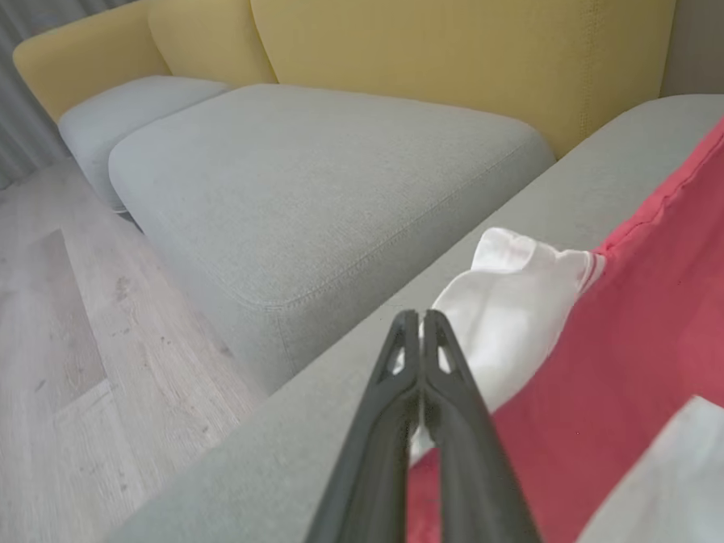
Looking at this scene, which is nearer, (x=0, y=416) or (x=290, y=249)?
(x=290, y=249)

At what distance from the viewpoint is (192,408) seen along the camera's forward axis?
0.819m

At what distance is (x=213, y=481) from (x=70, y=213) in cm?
213.5

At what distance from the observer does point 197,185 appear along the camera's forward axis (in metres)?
0.729

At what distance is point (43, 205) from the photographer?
2.189 m

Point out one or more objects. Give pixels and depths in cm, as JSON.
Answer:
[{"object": "red garment", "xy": [709, 322], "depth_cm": 21.4}, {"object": "pale wooden floor", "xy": [0, 322], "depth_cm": 135.2}, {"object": "yellow backrest", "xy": [467, 56], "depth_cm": 71.2}]

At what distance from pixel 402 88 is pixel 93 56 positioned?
1.959 meters

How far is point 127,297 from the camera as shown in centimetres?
123.4

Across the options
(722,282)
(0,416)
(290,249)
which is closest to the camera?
(722,282)

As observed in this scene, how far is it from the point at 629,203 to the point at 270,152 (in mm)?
576

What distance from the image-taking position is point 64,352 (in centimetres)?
111.5

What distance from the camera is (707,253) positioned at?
248mm

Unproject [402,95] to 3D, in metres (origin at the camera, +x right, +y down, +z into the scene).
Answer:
(0.094, -0.403, 0.913)

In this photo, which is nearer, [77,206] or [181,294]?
[181,294]

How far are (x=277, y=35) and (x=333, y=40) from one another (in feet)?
0.996

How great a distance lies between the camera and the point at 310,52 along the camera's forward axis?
44.71 inches

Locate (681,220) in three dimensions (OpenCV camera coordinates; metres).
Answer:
(0.209, -0.034, 0.231)

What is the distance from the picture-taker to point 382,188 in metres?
0.539
